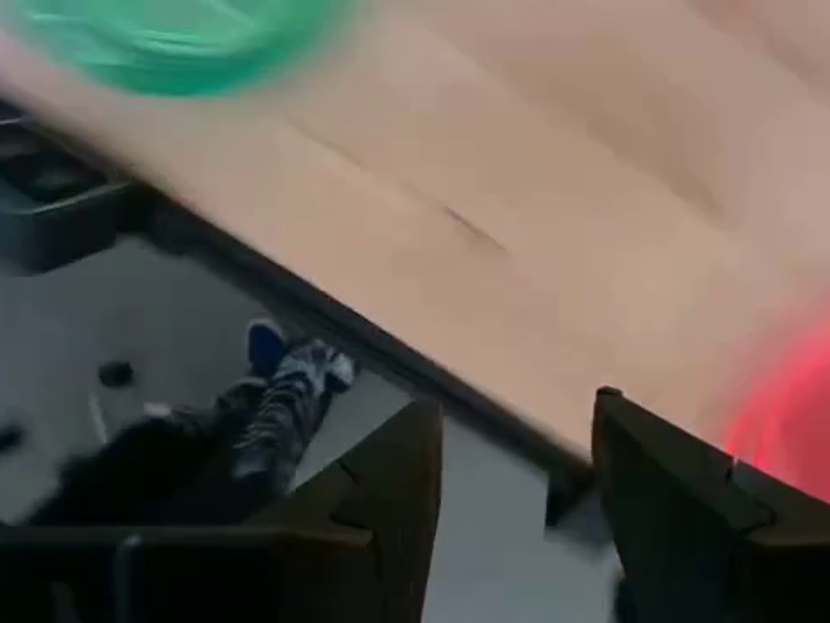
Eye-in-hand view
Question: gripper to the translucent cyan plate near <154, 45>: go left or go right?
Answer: left

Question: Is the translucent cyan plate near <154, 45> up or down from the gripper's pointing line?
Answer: up

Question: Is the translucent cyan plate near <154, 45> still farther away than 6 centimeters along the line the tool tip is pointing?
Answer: yes

